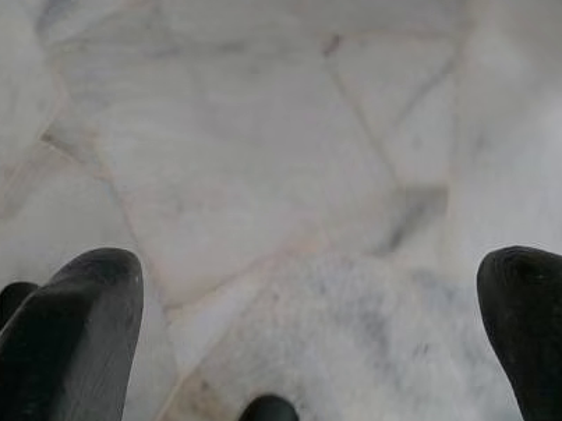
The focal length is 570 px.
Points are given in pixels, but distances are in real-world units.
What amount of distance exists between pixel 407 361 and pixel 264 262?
196 mm

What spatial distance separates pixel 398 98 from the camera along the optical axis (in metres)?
0.717

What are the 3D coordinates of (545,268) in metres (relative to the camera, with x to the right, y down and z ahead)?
(0.041, 0.009, 0.091)

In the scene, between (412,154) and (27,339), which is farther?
(412,154)

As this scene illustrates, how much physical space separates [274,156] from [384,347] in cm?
25.7

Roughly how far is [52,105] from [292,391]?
457 mm

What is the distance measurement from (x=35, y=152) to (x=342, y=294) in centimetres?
41.4

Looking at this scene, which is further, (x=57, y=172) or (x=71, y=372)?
(x=57, y=172)

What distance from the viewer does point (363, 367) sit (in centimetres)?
64.2

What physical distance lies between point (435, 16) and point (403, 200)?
0.846 ft

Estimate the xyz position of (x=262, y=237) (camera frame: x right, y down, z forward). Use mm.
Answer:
(-23, 32, 668)

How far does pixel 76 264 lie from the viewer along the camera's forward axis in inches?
3.38

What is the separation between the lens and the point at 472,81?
0.733m

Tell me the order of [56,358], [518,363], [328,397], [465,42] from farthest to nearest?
[465,42] > [328,397] > [518,363] > [56,358]

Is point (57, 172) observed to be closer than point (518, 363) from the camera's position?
No

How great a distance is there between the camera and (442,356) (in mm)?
648

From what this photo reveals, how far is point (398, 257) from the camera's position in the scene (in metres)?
0.670

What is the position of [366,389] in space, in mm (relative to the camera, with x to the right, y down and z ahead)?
(93, 201, 637)

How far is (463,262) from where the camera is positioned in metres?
0.672

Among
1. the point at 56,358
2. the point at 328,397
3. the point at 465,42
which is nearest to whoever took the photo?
the point at 56,358

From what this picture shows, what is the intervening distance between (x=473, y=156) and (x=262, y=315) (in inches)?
12.49

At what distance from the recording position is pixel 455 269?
2.198 feet

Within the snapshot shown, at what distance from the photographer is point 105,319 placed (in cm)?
7.5
